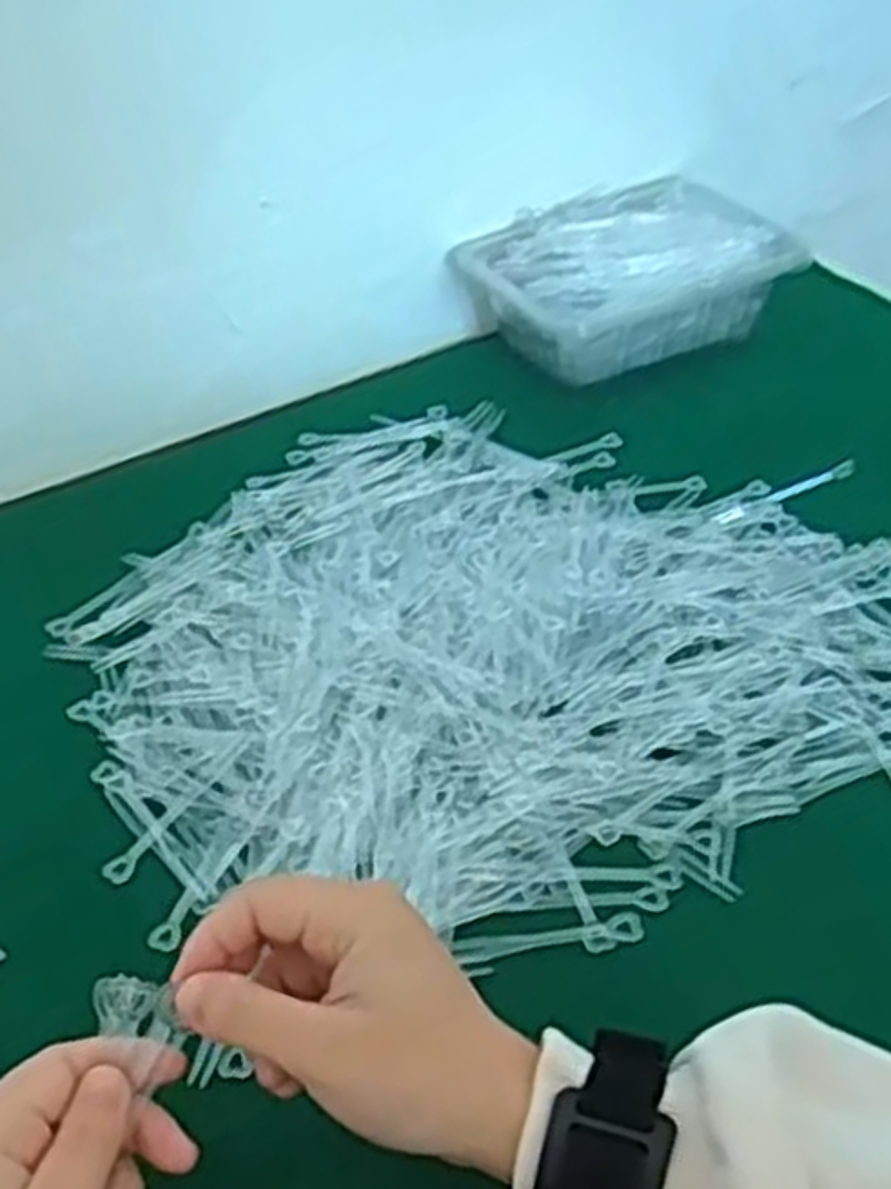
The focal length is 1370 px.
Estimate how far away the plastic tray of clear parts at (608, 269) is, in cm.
82.5
